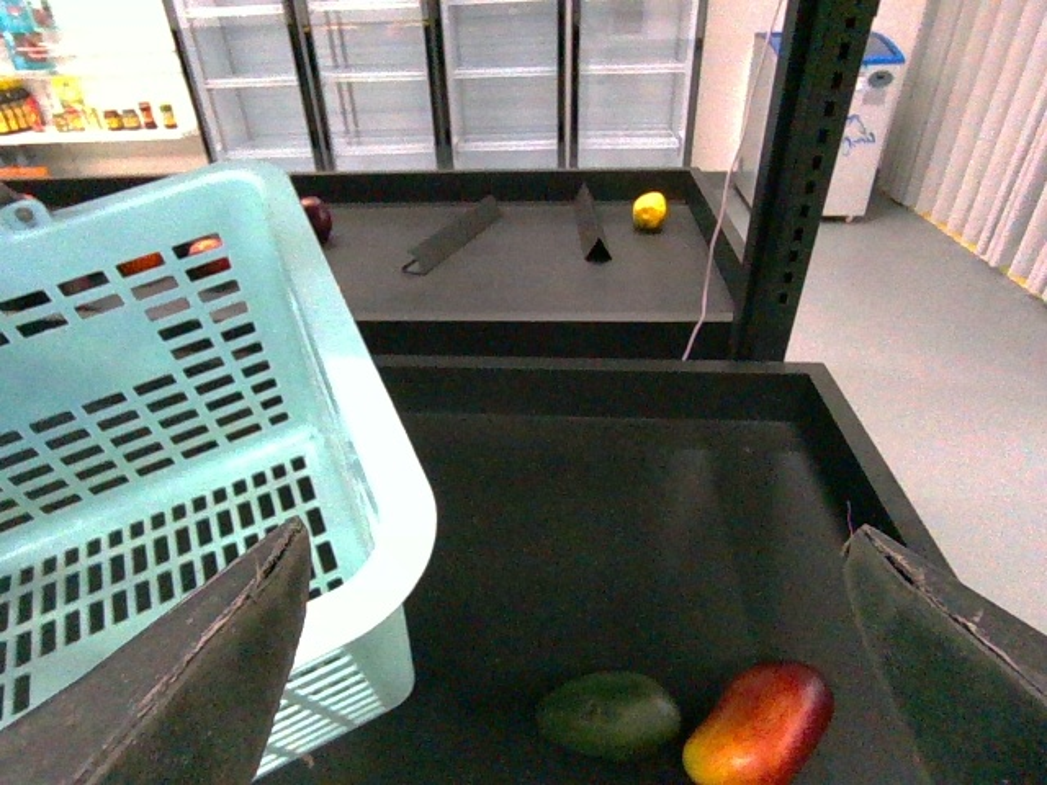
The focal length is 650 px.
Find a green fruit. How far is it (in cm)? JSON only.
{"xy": [615, 715], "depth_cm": 46.0}
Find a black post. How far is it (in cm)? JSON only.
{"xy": [826, 31], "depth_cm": 60.0}
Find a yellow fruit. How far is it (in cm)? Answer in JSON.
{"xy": [648, 208], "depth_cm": 133.5}
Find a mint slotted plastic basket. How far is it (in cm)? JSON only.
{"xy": [198, 401], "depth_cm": 41.6}
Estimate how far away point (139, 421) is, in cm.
40.9
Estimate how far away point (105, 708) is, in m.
0.06
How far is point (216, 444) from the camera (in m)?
0.45
